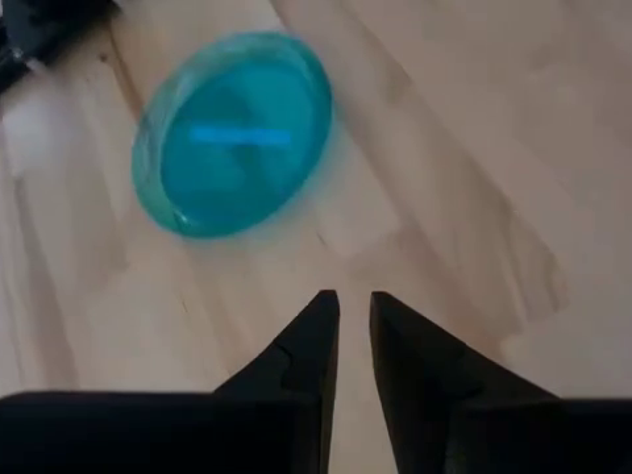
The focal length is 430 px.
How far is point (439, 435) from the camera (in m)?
0.064
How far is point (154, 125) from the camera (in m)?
0.341
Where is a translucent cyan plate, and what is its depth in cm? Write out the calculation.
Location: (235, 124)
Edges: (151, 215), (312, 54)
Size in pixels = √((312 − 151)² + (215 − 54)²) = 228 px
True size ≈ 16.6 cm
Distance = focal length × true size / size in pixels = 430 × 16.6 / 228 = 31.3 cm
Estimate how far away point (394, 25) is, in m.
0.290
